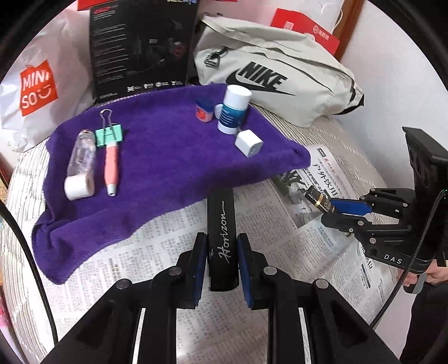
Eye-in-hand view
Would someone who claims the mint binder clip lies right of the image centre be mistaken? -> yes
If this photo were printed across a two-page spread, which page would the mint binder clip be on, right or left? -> left
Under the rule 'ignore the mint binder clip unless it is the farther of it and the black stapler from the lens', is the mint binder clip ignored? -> no
